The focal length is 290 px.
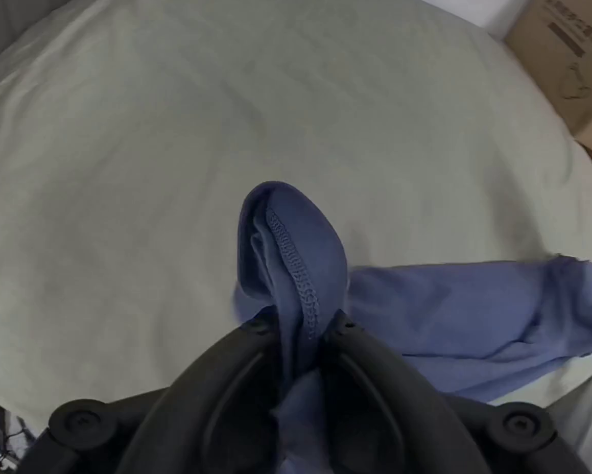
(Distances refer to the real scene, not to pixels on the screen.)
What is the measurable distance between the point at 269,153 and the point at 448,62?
21.30 inches

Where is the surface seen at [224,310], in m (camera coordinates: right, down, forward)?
(-0.061, 0.064, 0.242)

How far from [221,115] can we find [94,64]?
24.9cm

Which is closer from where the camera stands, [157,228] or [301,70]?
[157,228]

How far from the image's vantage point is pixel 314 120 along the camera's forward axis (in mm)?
354

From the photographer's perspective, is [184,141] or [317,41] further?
[317,41]

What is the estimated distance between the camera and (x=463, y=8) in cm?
75.8

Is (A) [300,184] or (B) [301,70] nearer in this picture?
(A) [300,184]

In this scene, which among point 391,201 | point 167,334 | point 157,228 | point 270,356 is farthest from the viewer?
point 391,201

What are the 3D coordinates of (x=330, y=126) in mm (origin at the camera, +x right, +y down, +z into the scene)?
(45, -141, 354)

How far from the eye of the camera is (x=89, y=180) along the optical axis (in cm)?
25.8

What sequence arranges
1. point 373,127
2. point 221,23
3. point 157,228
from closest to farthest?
point 157,228 < point 373,127 < point 221,23

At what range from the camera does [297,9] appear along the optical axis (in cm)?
48.9

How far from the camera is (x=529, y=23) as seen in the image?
0.667m

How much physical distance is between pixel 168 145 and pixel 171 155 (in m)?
0.015

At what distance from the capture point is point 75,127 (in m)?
0.276

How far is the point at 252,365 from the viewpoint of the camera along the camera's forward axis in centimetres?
8.0

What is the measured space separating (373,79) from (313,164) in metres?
0.231

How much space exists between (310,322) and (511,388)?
318 millimetres

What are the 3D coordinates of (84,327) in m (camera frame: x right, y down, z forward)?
(-0.182, 0.087, 0.205)

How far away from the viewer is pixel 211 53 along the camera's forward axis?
37.4 cm

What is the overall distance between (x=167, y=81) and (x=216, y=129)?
0.119 meters

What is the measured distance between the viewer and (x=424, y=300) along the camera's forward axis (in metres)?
0.262
